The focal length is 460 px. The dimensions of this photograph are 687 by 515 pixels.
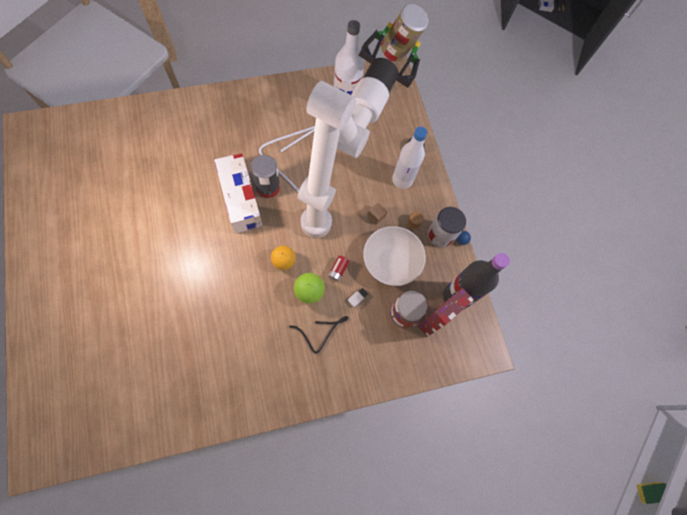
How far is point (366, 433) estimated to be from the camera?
177.0 centimetres

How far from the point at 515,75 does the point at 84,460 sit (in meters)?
2.44

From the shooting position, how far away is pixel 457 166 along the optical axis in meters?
2.18

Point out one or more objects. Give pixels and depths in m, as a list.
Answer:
- bowl (394, 256): 1.217 m
- box (238, 193): 1.172 m
- can (446, 227): 1.137 m
- block (377, 213): 1.218 m

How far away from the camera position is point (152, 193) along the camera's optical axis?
123.4cm

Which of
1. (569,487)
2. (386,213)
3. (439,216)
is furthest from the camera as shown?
(569,487)

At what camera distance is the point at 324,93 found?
2.600 ft

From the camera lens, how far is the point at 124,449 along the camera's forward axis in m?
1.03

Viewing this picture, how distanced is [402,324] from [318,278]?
0.23m

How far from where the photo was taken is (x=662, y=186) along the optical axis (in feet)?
7.27

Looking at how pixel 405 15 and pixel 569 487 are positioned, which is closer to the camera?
pixel 405 15

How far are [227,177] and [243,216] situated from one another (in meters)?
0.12

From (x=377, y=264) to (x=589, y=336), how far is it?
1.25m

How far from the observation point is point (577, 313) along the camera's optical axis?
77.96 inches

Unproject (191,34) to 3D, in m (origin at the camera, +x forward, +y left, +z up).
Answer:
(2.324, 0.767, 1.128)

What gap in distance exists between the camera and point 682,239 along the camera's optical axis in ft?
6.98

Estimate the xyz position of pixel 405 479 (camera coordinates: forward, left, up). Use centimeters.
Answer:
(172.6, -23.4, -83.5)

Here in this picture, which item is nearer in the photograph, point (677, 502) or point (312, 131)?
point (312, 131)
